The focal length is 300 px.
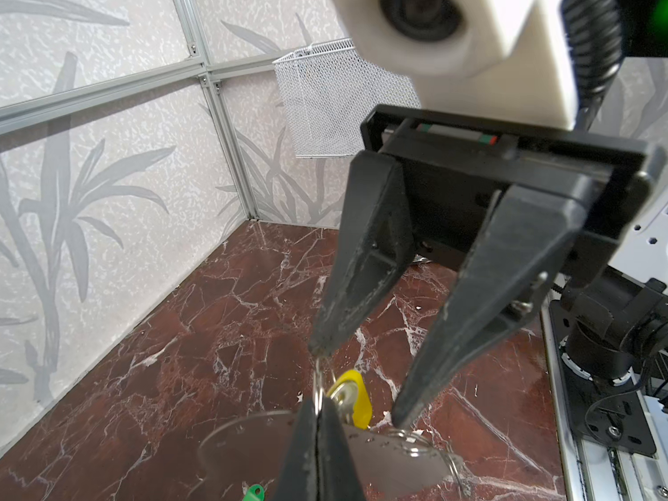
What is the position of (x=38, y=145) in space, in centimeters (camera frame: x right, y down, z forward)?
(-48.0, -16.0, 45.9)

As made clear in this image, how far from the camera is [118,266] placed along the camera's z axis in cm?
59.3

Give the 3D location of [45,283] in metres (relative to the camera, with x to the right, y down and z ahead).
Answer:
(-0.493, 0.052, 0.487)

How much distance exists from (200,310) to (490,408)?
0.52 m

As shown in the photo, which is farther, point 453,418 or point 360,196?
point 453,418

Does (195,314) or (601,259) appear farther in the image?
(195,314)

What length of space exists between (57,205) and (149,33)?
0.38 meters

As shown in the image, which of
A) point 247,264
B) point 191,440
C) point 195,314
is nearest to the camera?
point 191,440

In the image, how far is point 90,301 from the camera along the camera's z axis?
1.810 feet

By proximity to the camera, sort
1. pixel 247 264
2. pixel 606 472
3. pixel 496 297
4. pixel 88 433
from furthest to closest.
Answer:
pixel 247 264 → pixel 88 433 → pixel 606 472 → pixel 496 297

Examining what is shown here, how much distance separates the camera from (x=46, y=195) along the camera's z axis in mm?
476

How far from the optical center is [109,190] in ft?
1.85

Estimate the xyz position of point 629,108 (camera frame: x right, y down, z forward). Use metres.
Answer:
(0.478, -0.216, 0.507)

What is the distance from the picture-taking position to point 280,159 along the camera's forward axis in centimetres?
80.2

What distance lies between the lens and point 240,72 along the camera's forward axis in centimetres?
68.1

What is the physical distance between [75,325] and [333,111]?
2.098 ft

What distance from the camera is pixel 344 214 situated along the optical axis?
0.12m

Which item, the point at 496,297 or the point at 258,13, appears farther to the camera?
the point at 258,13

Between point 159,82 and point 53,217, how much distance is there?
319 millimetres

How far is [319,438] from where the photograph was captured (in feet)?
0.25

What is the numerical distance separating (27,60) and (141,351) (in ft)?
1.57

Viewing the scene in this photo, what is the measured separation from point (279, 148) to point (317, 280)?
1.201 ft

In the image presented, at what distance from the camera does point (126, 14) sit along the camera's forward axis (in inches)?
21.84
